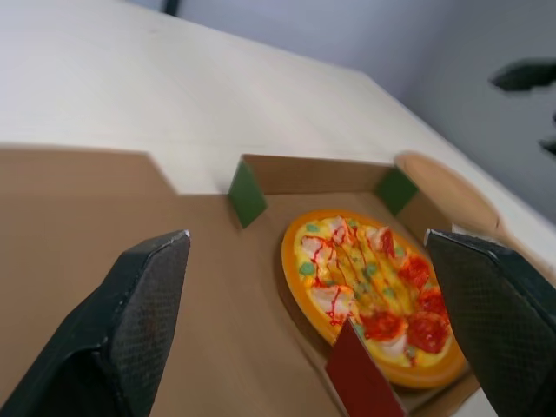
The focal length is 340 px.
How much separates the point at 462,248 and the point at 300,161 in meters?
0.26

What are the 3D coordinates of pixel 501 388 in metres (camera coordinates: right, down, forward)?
(0.046, 0.037, 0.070)

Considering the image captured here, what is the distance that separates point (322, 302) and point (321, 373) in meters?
0.04

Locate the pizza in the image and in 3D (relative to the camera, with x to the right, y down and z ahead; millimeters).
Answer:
[373,296], at (74, 68, 267)

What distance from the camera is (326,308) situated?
0.771 ft

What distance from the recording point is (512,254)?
74mm

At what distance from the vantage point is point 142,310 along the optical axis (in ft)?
0.22

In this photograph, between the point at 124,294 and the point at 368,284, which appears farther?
the point at 368,284

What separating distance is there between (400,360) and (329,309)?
0.06 metres

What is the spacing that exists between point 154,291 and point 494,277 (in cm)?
7.2

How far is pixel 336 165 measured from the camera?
369 mm

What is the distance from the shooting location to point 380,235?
1.078 ft

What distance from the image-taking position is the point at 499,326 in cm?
7.0

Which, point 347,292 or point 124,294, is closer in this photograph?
point 124,294

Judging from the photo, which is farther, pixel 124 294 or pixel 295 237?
pixel 295 237

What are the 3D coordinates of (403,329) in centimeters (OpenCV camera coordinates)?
(9.2, 8.8, 25.1)

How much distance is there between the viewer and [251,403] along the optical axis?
183 mm

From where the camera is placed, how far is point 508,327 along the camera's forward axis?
0.220ft
